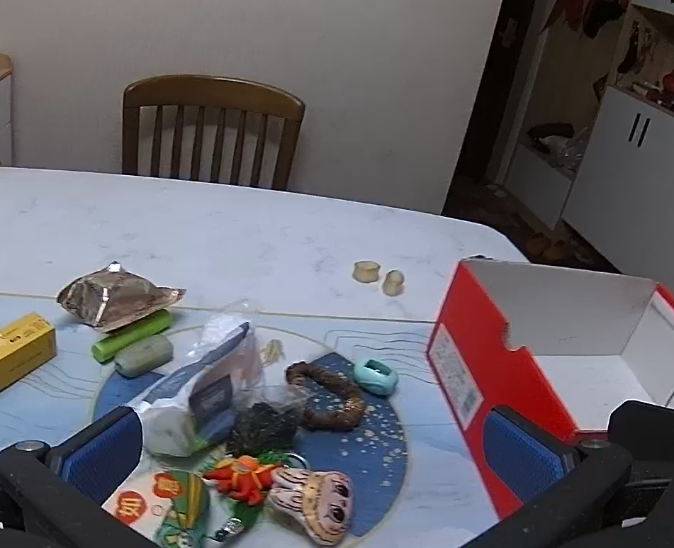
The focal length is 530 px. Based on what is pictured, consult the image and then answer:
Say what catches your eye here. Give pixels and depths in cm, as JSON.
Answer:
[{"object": "crumpled foil packet", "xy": [117, 298], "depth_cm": 42.4}, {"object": "dark crinkled bag", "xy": [265, 425], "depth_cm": 35.7}, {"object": "grey-green bar", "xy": [144, 358], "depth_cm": 40.8}, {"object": "yellow box", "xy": [11, 352], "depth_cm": 34.9}, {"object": "orange carrot-like charm", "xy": [242, 475], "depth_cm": 32.8}, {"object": "green printed packet", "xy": [171, 513], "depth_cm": 26.8}]

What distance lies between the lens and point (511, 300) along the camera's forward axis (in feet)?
1.65

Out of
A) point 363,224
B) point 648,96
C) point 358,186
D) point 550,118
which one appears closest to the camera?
point 363,224

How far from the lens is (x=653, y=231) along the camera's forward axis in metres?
2.12

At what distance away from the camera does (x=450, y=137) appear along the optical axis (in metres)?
1.54

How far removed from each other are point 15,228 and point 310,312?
1.206 feet

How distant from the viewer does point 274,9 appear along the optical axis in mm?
1226

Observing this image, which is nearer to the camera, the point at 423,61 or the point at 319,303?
the point at 319,303

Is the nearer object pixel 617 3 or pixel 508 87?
pixel 617 3

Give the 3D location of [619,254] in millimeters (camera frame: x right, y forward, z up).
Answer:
(1382, 2334, 99)

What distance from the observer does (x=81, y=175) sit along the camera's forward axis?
2.280 ft

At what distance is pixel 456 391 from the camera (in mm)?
449

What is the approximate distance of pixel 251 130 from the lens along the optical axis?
1.34 metres

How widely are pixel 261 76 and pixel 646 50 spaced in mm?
2198

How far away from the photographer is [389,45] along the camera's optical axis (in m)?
1.34

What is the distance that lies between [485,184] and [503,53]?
85.9 cm

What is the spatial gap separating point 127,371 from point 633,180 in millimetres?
2490

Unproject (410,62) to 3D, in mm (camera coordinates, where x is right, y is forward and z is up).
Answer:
(207, 1380, 585)
